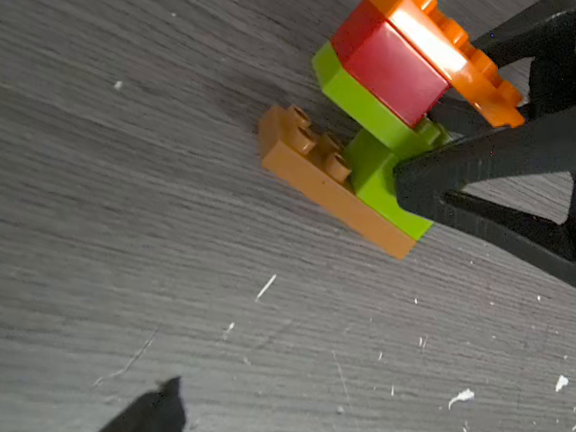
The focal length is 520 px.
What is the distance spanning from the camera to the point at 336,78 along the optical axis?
0.510ft

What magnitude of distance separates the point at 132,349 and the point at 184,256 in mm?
29

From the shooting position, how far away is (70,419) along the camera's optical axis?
0.179 metres

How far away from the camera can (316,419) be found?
0.213 metres

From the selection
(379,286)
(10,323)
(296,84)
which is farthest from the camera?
(379,286)

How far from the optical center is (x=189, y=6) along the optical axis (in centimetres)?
18.1

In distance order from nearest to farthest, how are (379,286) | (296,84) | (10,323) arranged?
(10,323) → (296,84) → (379,286)

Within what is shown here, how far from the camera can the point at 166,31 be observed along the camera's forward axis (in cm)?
17.9

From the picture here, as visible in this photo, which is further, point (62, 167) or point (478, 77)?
point (62, 167)

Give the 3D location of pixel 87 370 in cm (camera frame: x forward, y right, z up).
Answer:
(18.0, -5.6, -4.1)

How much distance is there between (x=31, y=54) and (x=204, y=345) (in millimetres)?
100

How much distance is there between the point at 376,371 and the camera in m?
0.223

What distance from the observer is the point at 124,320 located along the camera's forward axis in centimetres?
18.3

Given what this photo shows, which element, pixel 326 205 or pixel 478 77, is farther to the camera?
pixel 326 205

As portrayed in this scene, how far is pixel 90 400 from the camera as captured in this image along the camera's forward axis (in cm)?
18.1

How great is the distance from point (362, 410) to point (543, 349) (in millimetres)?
115

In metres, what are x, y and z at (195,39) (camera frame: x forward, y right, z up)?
(0.183, -0.030, 0.057)

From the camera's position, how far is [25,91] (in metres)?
0.166

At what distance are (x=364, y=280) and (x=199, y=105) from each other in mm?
92

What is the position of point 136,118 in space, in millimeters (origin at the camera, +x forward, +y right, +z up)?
(178, -46, 30)

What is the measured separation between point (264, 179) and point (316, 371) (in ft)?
0.237

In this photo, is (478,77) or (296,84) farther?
(296,84)

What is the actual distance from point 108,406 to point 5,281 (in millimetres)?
46
